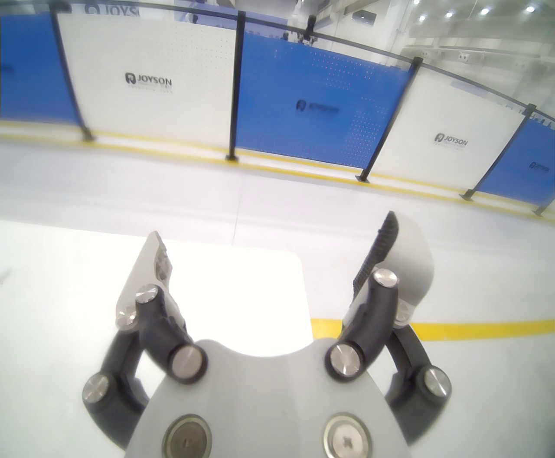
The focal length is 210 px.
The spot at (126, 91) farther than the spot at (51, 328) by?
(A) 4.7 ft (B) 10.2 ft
(A) 4.7 ft

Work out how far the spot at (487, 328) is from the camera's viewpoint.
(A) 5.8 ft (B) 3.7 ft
(B) 3.7 ft

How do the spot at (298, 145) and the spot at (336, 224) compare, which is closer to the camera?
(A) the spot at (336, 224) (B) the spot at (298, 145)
(A) the spot at (336, 224)

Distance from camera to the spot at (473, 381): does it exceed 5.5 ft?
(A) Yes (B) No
(B) No

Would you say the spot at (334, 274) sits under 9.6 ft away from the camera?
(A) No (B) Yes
(B) Yes

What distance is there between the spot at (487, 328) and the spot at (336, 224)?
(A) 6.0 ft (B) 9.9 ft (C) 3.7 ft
(C) 3.7 ft

